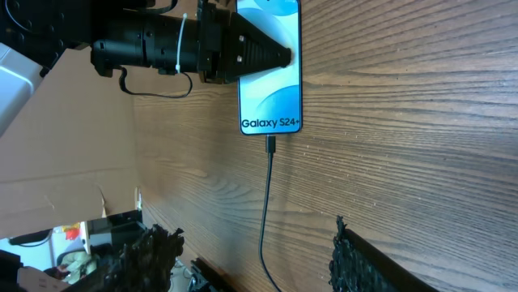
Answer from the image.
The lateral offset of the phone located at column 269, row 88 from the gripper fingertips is 0.013 m right.
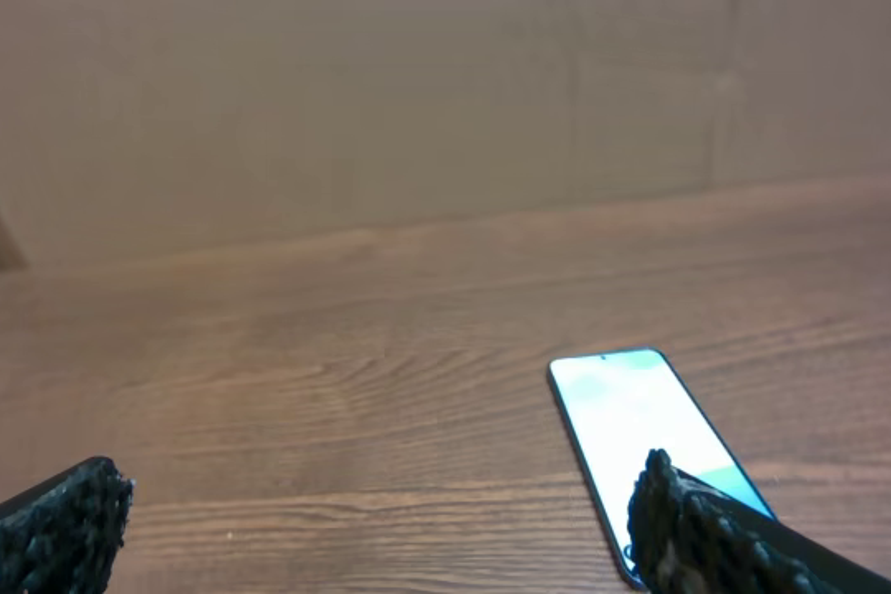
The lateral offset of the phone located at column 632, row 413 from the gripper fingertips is 0.145 m right.
